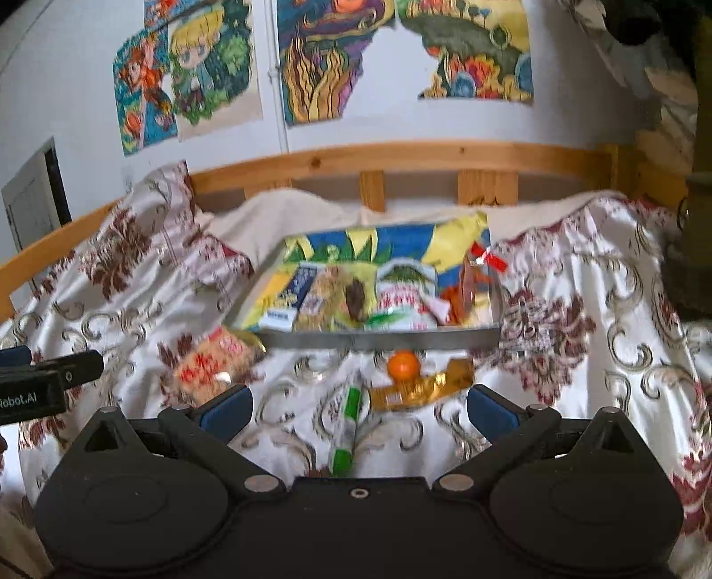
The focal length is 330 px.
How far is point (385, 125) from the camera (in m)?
0.608
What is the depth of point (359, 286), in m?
0.453
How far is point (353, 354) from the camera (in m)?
0.382
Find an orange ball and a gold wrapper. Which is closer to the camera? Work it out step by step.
Orange ball: at (402, 365), depth ~ 32.4 cm
Gold wrapper: at (423, 387), depth ~ 29.3 cm
Comparison: 29.3 < 32.4
Closer: gold wrapper
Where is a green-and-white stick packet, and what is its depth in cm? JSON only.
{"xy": [346, 430], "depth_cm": 26.8}
